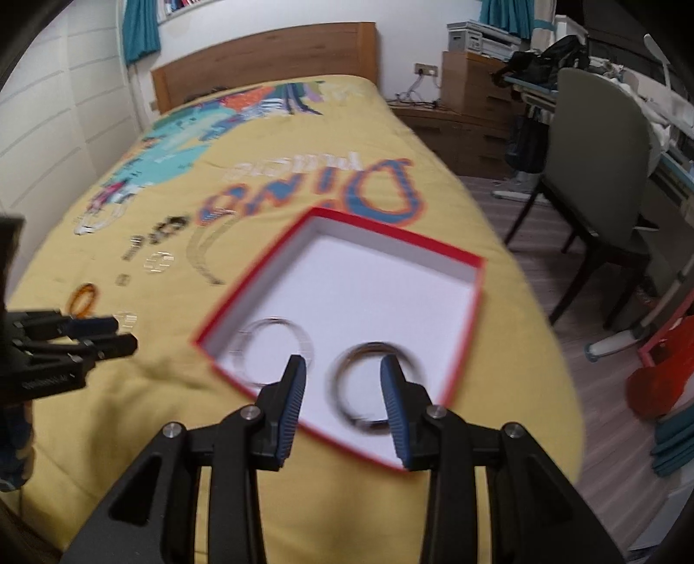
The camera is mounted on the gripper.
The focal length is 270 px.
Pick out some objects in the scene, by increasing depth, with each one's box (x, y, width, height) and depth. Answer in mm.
- silver bangle: [329, 341, 94, 93]; 226 mm
- silver bangle: [229, 317, 85, 71]; 245 mm
- red and white box: [195, 208, 289, 261]; 281 mm
- silver bangle: [144, 251, 30, 22]; 319 mm
- silver necklace: [187, 210, 53, 75]; 329 mm
- black beaded bracelet: [149, 216, 41, 28]; 374 mm
- black bag: [504, 115, 45, 59]; 1065 mm
- wooden drawer cabinet: [390, 104, 123, 75]; 1349 mm

